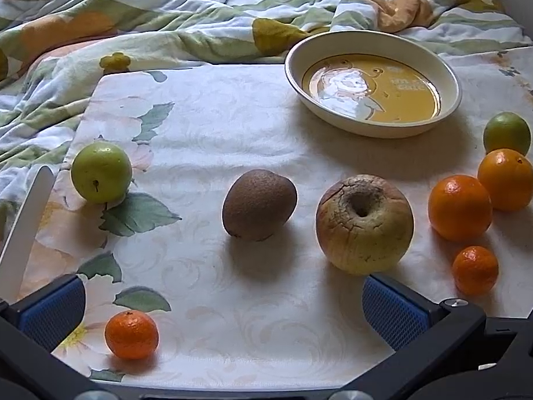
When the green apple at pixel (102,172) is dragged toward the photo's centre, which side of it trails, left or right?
Left
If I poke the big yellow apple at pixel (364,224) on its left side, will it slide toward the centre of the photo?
No
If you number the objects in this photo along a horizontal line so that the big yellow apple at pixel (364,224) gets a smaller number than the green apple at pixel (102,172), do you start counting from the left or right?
Right
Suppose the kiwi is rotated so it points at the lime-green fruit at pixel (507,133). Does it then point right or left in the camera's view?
Right
